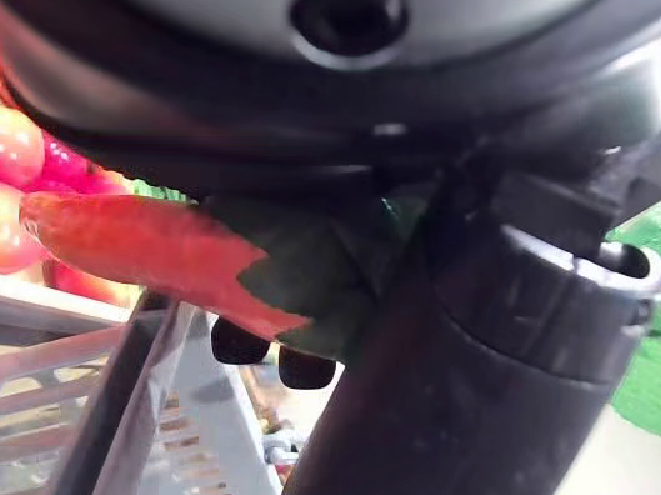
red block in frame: no
depth to the spot at pixel (574, 211) (mm): 54
the carrot near (144, 246) camera depth (mm): 92
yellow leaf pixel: no yellow leaf visible
